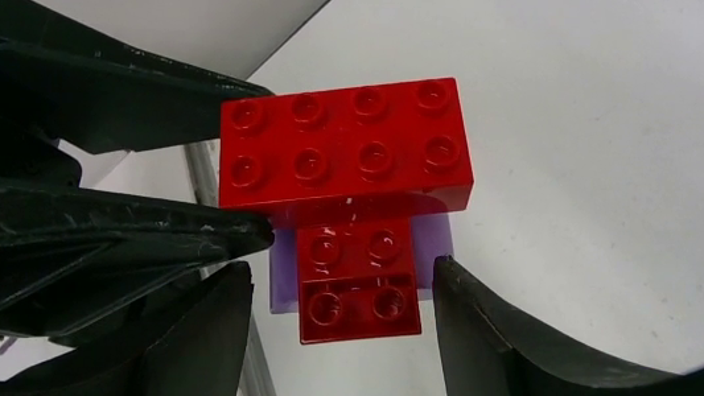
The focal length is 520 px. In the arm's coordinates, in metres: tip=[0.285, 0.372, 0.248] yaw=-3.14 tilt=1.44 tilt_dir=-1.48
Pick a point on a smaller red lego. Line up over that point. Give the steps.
Smaller red lego: at (358, 277)
Spot straight below the gripper: (342, 269)
Offset right in the picture: about 0.009 m
Offset up in the picture: about -0.007 m
Picture right, in the arm's axes = (cos(yaw), sin(yaw)) = (cos(-3.14), sin(-3.14)) = (-1.000, -0.002)
Picture up, in the arm's axes = (-sin(yaw), cos(yaw)) = (0.002, -1.000)
Move = offset right * picture right + offset up * picture up = 0.009 * (-1.000, -0.002) + (-0.007) * (0.002, -1.000) = (-0.009, 0.007) m
Goal = tip + move = (0.285, 0.372) + (-0.009, 0.007) = (0.276, 0.379) m
Length of the move = sqrt((-0.009)^2 + 0.007^2) = 0.011 m
Lined up before moving (within 0.02 m)? 0.011 < 0.02, so yes
